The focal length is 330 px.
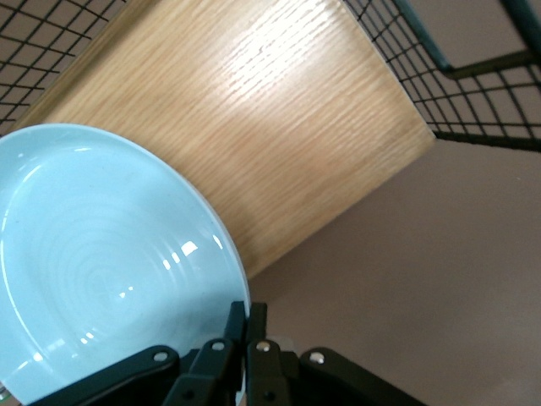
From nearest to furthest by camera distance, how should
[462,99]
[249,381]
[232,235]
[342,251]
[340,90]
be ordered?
[249,381], [340,90], [232,235], [462,99], [342,251]

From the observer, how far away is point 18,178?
0.570 feet

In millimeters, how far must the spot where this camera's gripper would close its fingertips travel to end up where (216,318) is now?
21

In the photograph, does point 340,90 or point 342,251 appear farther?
point 342,251

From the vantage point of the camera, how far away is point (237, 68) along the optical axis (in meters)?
0.166

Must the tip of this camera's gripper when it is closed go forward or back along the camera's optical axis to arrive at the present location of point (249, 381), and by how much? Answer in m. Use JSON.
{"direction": "back", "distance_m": 0.070}

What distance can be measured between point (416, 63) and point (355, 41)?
0.596ft

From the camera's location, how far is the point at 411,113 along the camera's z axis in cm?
16.7

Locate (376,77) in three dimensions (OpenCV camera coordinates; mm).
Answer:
(52, -64, 163)

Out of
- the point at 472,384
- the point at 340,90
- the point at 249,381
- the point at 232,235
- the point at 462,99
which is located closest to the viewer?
the point at 249,381

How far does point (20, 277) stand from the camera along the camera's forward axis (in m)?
0.194

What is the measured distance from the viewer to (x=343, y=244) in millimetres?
359

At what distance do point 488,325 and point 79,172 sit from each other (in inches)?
16.92

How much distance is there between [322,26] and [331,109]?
4.0 centimetres

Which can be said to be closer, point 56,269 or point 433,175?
point 56,269

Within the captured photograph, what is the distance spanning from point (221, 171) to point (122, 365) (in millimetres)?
105

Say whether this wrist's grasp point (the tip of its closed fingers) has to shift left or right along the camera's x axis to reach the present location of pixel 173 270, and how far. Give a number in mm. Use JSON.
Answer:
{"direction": "left", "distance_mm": 42}

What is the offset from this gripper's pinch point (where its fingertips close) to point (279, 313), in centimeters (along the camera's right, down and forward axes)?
(1.9, 6.9, 22.3)

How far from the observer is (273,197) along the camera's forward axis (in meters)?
0.182

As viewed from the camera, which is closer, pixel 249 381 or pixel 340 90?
pixel 249 381

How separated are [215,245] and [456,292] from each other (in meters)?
0.316

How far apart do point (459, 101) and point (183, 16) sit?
271 millimetres

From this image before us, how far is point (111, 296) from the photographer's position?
189mm

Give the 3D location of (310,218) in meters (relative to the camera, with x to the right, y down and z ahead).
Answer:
(0.021, 0.008, 0.184)

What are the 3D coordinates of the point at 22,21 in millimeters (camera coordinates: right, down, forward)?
(-244, -178, 317)

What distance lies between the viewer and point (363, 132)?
17.0 centimetres

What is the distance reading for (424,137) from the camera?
169 millimetres
